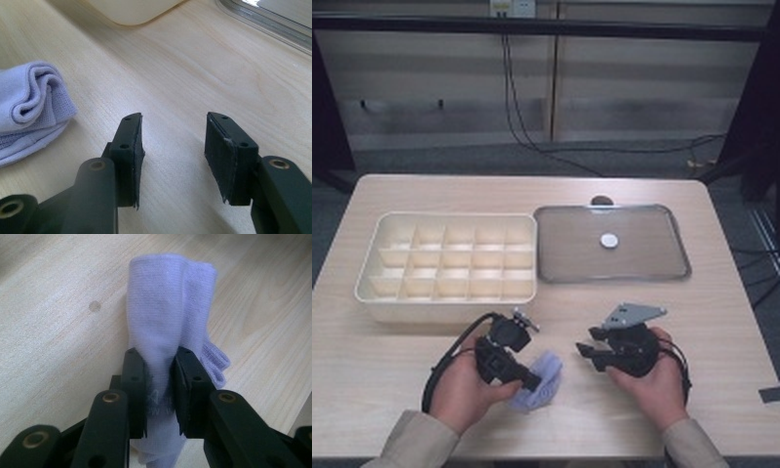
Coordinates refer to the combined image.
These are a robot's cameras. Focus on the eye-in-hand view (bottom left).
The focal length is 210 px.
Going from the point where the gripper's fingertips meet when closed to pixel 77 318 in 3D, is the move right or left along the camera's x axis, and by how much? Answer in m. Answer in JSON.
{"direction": "left", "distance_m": 0.041}

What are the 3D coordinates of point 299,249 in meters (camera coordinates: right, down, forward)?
(0.113, -0.081, 0.178)

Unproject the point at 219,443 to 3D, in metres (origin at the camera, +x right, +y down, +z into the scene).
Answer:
(0.019, 0.028, 0.065)

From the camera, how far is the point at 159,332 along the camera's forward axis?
0.080m

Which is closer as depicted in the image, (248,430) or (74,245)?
(248,430)

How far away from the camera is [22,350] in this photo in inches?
3.84

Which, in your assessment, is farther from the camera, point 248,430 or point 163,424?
point 163,424

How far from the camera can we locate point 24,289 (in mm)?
100

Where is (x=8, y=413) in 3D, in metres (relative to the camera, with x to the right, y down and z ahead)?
(-0.069, 0.030, 0.093)

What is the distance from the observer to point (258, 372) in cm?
15.1

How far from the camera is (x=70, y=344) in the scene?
0.349 ft

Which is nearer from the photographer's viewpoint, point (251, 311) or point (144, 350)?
point (144, 350)

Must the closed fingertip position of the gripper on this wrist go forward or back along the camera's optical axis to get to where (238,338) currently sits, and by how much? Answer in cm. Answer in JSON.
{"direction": "forward", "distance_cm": 3.3}

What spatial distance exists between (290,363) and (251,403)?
0.148 ft

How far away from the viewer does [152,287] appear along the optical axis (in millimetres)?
78

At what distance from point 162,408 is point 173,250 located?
3.91 inches

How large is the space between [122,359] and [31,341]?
0.153 feet

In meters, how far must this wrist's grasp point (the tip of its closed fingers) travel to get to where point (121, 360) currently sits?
0.019

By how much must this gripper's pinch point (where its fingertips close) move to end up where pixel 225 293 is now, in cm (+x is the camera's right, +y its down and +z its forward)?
(4.7, -4.7, 3.3)

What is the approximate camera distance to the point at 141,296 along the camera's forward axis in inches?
3.13

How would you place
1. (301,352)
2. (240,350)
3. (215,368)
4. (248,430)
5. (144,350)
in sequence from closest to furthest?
(248,430), (144,350), (215,368), (240,350), (301,352)

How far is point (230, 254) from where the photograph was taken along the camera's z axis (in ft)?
0.497

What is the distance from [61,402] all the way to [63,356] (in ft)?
0.076

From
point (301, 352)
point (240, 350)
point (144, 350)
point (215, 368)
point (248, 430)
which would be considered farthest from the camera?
point (301, 352)

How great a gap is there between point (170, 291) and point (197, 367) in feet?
0.097

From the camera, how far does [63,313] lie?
0.106 metres
